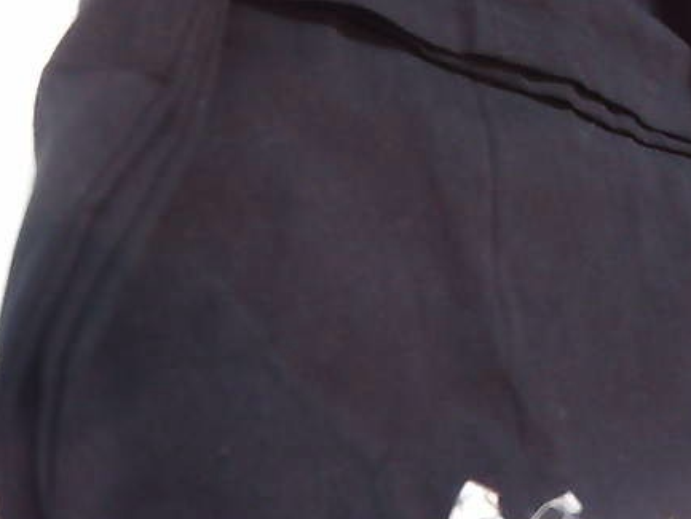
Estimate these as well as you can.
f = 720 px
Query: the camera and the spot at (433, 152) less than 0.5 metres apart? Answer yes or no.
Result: yes
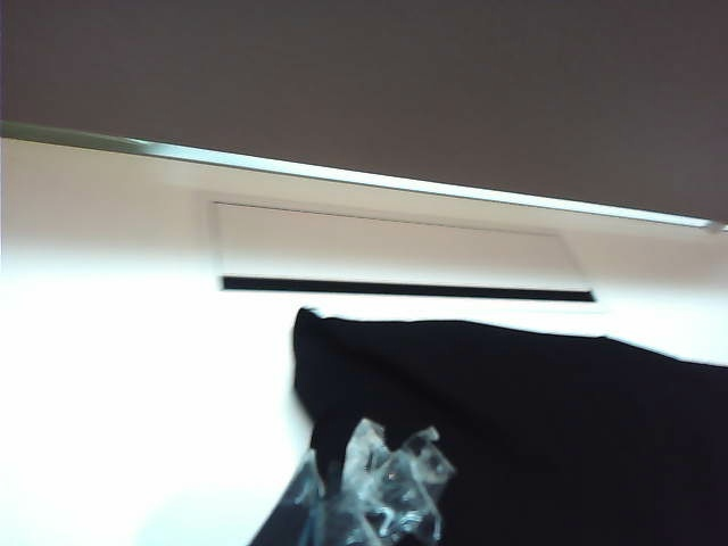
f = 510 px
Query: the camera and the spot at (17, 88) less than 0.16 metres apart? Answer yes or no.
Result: no
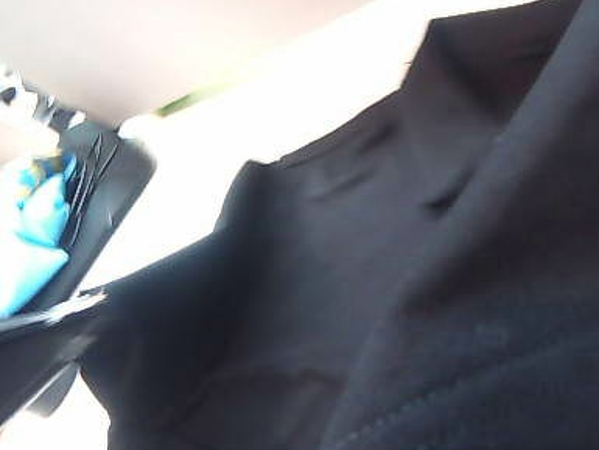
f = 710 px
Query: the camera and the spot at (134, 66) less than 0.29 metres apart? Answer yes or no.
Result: no
